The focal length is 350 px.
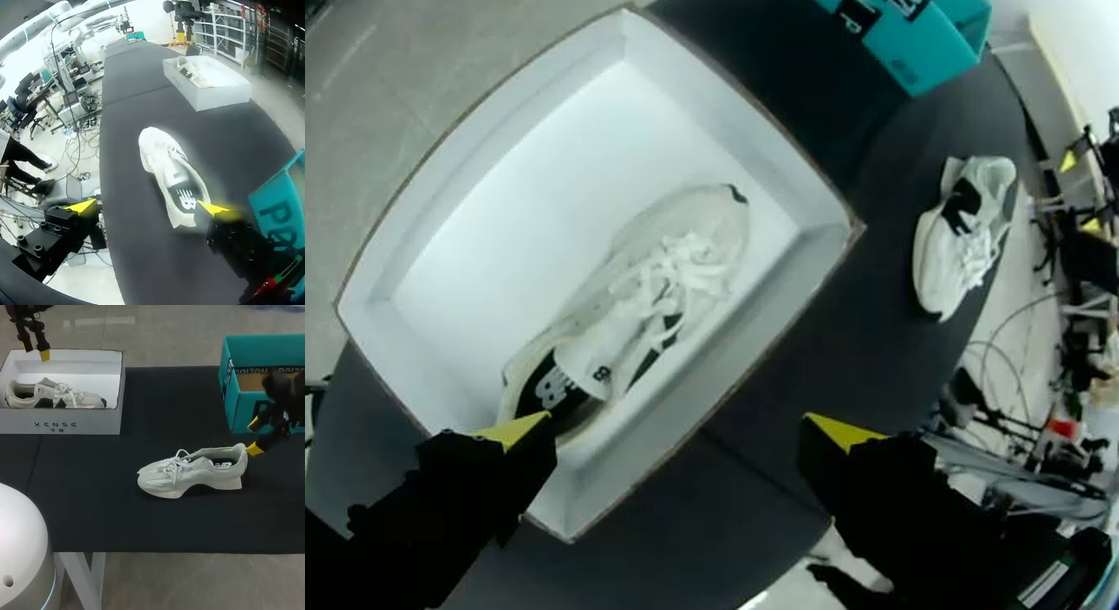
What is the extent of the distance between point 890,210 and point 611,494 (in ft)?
1.49

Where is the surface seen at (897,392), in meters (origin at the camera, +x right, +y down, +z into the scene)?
(0.273, 0.129, 0.437)

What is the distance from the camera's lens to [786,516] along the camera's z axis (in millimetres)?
404

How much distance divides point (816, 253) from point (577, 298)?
0.692 feet

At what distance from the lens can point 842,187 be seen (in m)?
0.38

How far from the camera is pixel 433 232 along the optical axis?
25.1cm

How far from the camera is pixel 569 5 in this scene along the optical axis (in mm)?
886

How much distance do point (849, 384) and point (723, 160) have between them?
1.011 feet

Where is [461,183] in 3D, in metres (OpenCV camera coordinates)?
(-0.231, -0.113, 0.243)

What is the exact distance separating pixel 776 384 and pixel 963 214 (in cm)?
34.9

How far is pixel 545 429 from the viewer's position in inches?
3.72

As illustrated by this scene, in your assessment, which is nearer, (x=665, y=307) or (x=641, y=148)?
(x=665, y=307)

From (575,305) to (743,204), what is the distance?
0.542ft

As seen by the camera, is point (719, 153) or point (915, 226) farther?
point (915, 226)

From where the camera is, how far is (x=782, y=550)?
412mm

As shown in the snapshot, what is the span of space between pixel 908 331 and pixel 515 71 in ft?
1.77

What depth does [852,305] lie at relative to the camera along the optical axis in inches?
15.64

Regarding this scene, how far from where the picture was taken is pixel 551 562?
12.53 inches

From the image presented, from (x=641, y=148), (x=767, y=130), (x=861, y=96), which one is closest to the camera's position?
(x=767, y=130)

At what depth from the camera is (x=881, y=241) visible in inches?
15.94

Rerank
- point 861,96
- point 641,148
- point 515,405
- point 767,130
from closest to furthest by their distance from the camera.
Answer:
point 515,405 → point 767,130 → point 641,148 → point 861,96

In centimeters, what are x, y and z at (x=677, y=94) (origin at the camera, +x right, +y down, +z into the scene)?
(-3.2, -21.6, 30.6)

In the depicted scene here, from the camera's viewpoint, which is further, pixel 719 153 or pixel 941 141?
pixel 941 141
